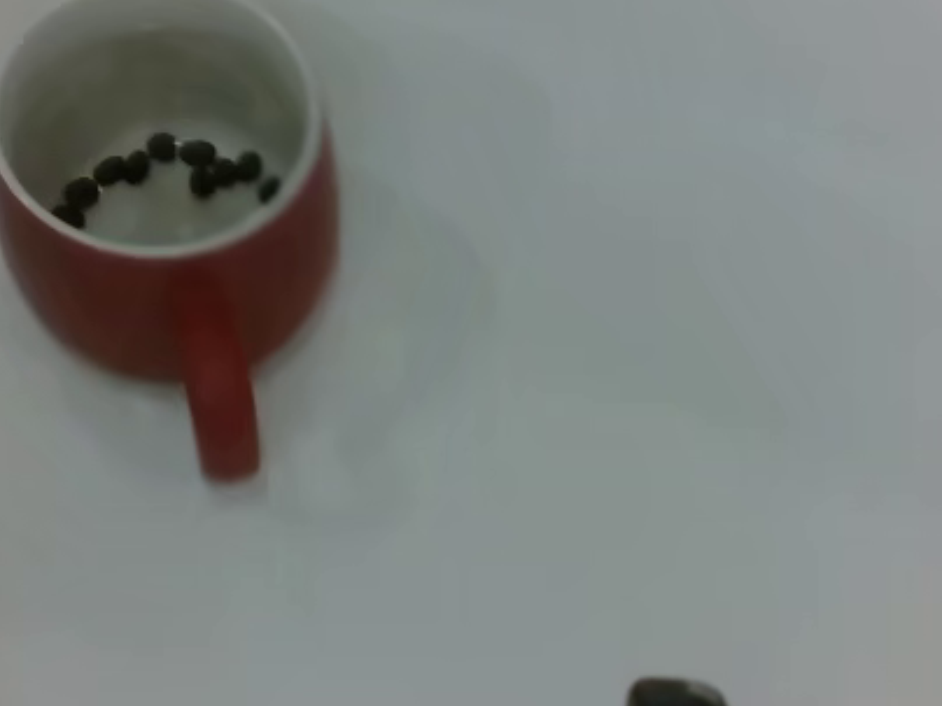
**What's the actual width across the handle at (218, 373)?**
Approximately 16 mm

